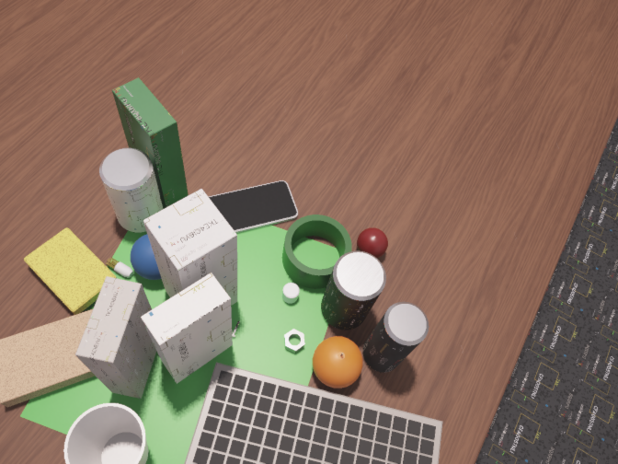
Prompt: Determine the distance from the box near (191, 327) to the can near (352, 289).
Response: About 19.7 centimetres.

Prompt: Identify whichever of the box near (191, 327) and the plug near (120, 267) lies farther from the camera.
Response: It's the plug.

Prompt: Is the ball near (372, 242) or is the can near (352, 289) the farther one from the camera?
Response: The ball, by depth.

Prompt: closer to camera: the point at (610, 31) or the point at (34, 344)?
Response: Should be the point at (34, 344).

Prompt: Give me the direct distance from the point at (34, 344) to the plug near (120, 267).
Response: It's about 14.2 centimetres.

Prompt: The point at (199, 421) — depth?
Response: 67.1 centimetres.

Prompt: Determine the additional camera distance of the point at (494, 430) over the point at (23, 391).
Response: The point at (494, 430) is farther by 78.3 centimetres.

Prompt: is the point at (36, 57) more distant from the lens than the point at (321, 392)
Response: yes

